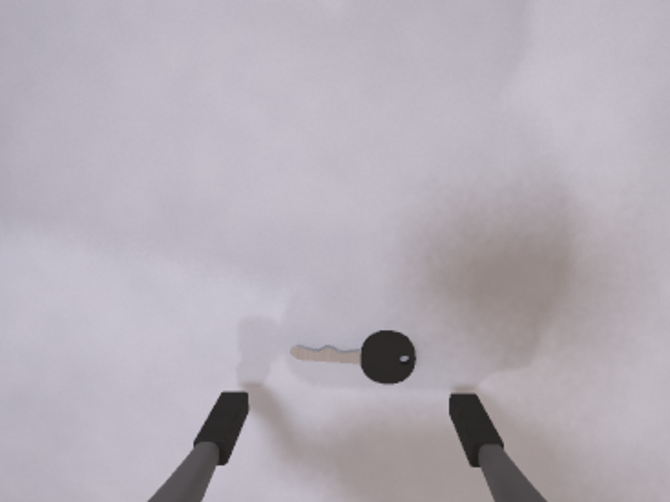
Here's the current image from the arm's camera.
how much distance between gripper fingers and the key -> Approx. 1.8 centimetres
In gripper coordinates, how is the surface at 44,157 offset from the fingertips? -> 10.5 centimetres left; 8.6 centimetres up; 1.2 centimetres forward
